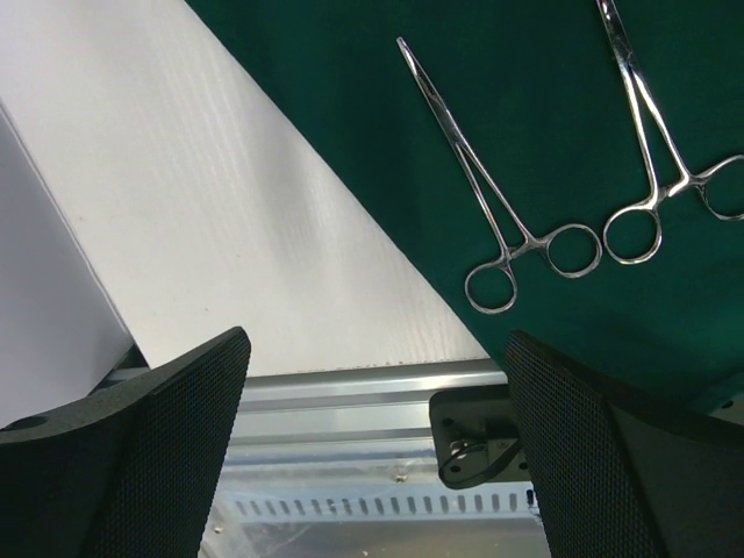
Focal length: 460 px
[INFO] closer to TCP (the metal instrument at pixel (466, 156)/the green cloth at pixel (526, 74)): metal instrument
